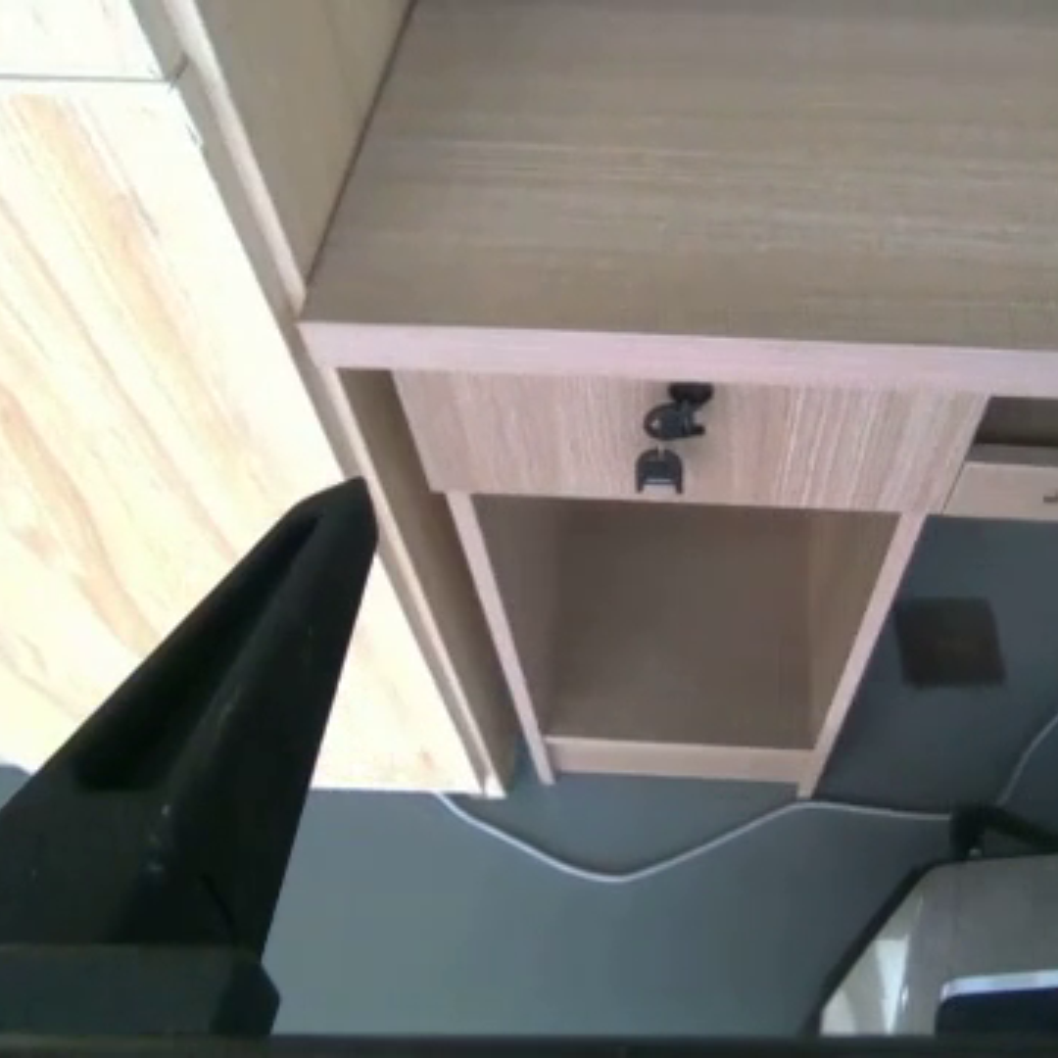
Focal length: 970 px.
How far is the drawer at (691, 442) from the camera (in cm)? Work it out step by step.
Actual size ≈ 28.2 cm
Opposite edges: (413, 430), (962, 454)
Size in pixels = √((962 − 413)² + (454 − 430)²) = 550 px
Distance = focal length × actual size / size in pixels = 970 × 28.2 / 550 = 49.7 cm
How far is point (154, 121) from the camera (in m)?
0.342
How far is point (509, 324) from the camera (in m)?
0.417
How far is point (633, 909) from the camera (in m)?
0.957
